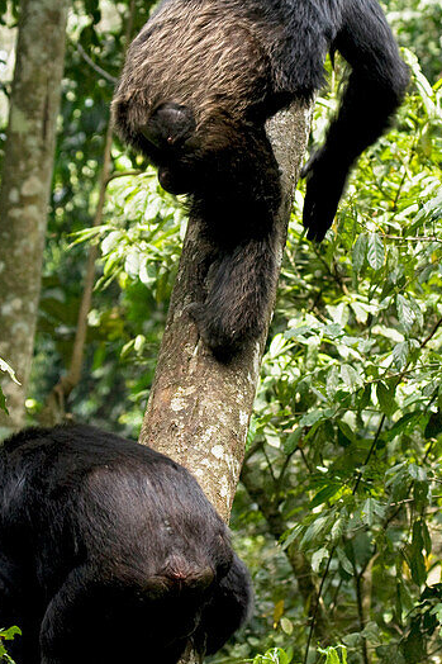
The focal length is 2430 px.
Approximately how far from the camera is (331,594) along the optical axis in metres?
9.97

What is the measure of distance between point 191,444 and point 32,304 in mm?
6496

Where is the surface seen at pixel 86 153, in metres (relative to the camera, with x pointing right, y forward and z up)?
(-0.96, 17.34, 1.27)

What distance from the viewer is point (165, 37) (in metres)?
6.01

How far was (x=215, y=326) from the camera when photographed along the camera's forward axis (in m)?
5.42

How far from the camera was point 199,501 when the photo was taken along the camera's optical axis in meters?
5.00

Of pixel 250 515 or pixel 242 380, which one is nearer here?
pixel 242 380

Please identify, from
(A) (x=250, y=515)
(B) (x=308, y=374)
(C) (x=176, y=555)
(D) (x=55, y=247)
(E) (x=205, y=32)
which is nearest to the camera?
(C) (x=176, y=555)

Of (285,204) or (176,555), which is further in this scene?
(285,204)

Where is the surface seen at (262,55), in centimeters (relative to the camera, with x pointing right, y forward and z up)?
(10, 587, 67)

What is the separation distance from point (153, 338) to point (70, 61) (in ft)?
11.7

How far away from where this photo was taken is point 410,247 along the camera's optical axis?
7596 millimetres

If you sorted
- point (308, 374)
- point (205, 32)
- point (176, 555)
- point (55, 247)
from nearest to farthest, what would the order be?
point (176, 555), point (205, 32), point (308, 374), point (55, 247)

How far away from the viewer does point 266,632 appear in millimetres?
10719

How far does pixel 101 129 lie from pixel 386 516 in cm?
961

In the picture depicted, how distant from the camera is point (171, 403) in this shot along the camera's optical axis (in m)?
5.32

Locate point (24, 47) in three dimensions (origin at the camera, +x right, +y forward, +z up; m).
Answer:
(-0.97, 12.00, 1.41)

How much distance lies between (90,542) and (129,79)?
146 centimetres

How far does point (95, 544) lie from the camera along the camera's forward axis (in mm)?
5002

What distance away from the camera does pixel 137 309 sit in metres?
12.5

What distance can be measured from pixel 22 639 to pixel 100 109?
36.9ft

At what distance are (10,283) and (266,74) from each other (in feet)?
19.0

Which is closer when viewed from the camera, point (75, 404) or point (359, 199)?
point (359, 199)
